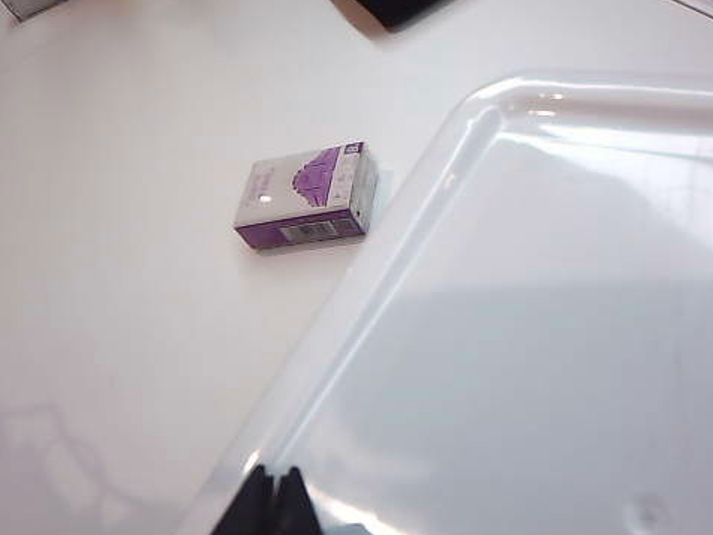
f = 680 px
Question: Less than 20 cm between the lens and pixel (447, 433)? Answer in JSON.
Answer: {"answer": false}

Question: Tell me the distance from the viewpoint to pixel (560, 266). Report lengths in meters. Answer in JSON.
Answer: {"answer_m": 0.308}

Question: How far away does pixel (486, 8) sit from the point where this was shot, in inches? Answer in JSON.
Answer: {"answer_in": 18.9}

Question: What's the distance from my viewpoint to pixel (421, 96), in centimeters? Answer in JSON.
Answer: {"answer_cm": 44.5}

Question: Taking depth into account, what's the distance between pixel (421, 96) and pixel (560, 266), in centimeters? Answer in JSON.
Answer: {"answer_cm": 18.3}

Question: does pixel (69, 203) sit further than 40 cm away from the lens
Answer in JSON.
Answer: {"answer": true}

